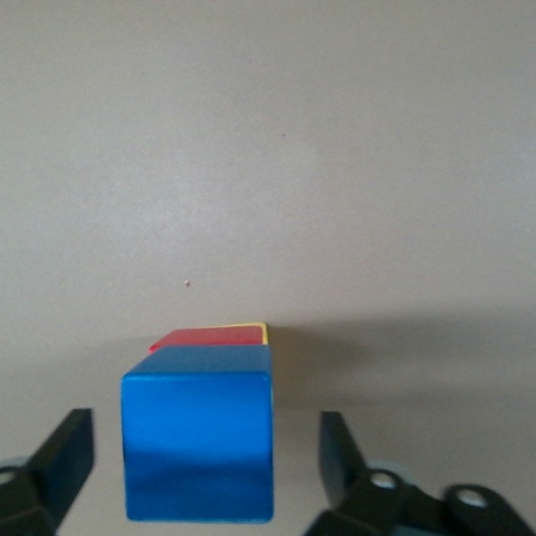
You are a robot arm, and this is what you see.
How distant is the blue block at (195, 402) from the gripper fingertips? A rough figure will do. 3 centimeters.
